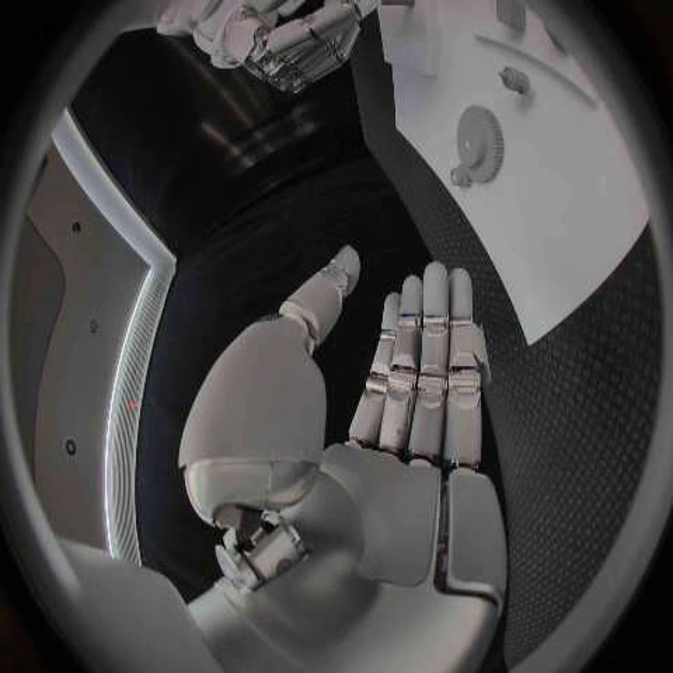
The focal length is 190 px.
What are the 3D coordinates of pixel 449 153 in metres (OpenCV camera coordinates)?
(0.136, -0.182, 0.169)

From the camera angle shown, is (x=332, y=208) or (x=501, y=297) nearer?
(x=501, y=297)

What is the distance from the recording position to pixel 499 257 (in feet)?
0.48

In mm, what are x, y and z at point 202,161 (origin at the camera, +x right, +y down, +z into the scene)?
(-895, -907, 827)

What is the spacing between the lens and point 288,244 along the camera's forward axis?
962mm

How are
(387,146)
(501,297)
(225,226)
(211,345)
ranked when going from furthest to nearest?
(225,226) > (211,345) > (387,146) > (501,297)

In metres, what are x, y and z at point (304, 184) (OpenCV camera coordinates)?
(-0.246, -0.849, 1.146)

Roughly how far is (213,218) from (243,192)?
315 mm

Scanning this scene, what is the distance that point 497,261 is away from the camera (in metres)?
0.15

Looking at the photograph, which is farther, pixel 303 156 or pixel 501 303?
pixel 303 156

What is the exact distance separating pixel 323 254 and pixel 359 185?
409 mm

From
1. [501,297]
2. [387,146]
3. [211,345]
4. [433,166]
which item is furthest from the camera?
[211,345]

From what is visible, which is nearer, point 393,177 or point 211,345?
point 393,177

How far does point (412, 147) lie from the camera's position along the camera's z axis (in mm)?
257

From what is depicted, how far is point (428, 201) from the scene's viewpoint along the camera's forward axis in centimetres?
28.2

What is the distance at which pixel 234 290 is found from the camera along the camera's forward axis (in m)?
0.95

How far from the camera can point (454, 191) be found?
192mm

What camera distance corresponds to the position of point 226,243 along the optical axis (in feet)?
3.78

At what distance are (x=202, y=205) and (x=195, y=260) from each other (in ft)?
1.17

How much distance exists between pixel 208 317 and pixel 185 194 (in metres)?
0.79

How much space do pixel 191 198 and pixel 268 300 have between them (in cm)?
102.6

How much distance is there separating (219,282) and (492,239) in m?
1.27

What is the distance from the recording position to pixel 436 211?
263 mm
